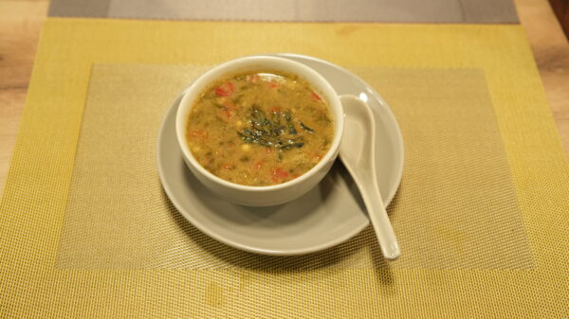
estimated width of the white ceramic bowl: 4 inches
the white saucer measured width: 6 inches
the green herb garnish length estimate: 2 inches
